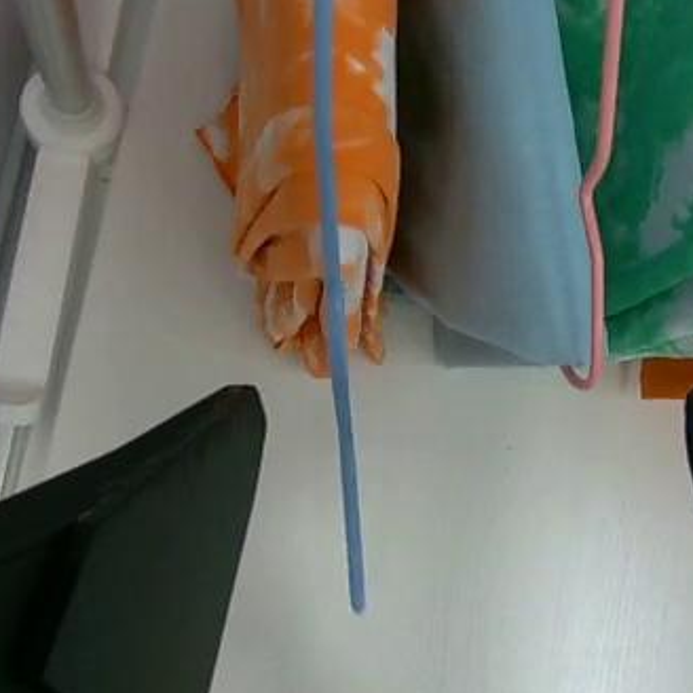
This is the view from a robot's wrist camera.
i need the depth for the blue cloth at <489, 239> ~11.9 in
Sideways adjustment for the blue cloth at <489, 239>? 0.3 in right
